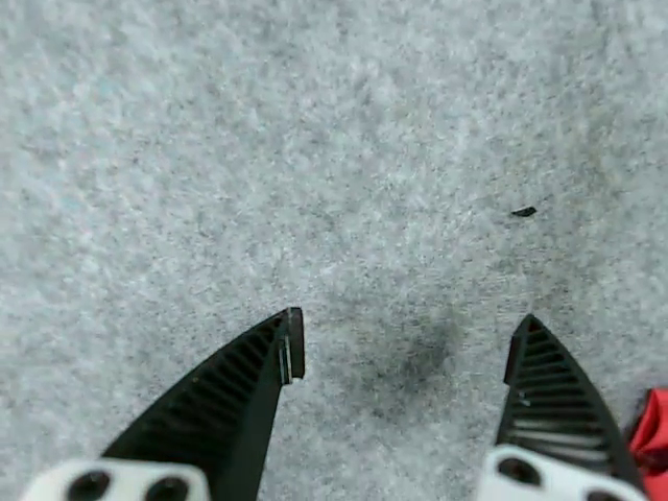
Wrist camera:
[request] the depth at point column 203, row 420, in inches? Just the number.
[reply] 3.5
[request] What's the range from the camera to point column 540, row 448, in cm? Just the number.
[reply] 8.2
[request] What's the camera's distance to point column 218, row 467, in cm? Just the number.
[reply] 8.0
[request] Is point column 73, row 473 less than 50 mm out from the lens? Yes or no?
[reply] no
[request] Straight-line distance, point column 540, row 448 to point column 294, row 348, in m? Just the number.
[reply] 0.062
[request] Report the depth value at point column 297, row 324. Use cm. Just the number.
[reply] 12.7
